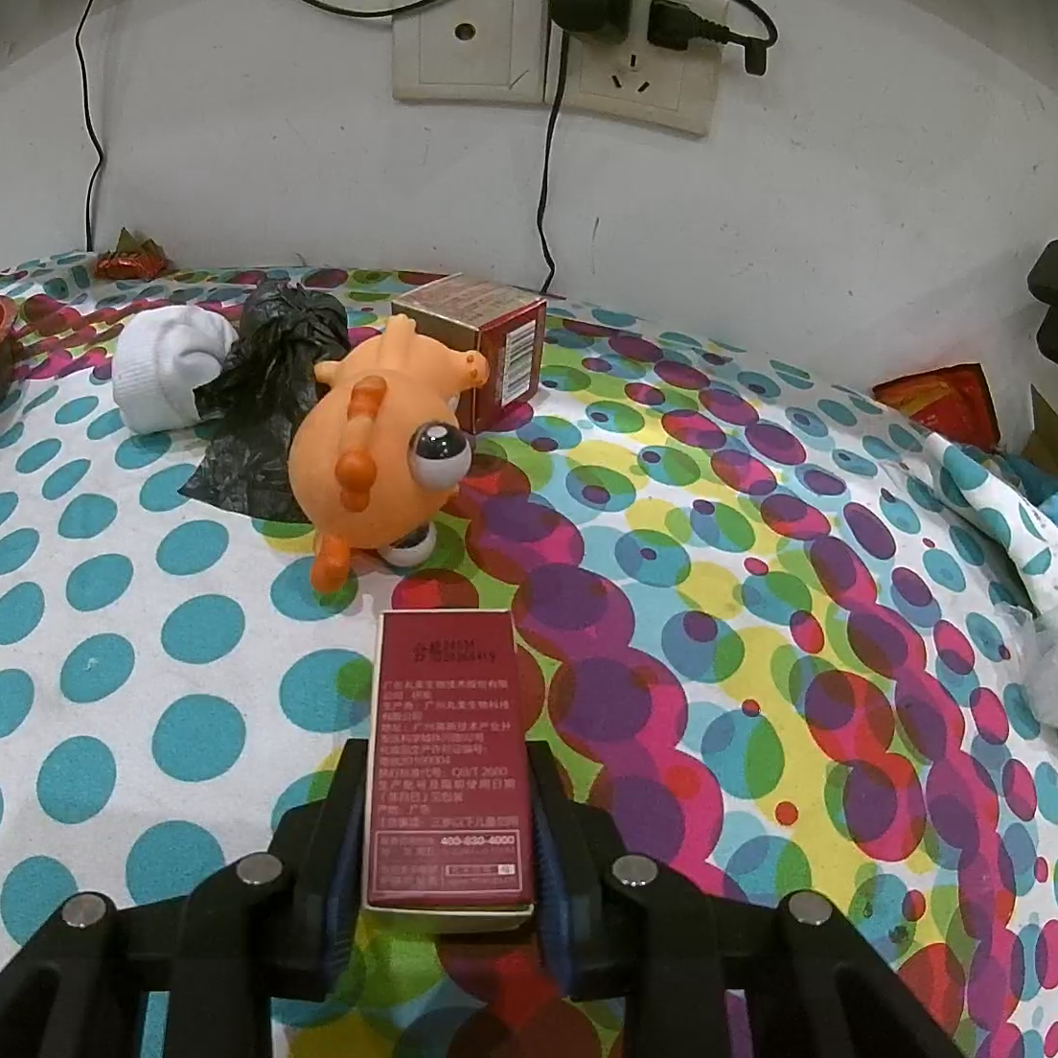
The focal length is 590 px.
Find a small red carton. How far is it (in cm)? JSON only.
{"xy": [479, 342], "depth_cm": 18.3}
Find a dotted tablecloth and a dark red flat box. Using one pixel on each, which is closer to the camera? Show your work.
Dotted tablecloth: at (24, 706), depth ≈ 13.5 cm
Dark red flat box: at (446, 754), depth ≈ 10.2 cm
Depths: 10.2 < 13.5
Closer: dark red flat box
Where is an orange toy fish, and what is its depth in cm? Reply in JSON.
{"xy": [374, 448], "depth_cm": 13.2}
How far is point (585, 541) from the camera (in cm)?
17.8
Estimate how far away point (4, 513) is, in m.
0.187
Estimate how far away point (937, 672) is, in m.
0.144
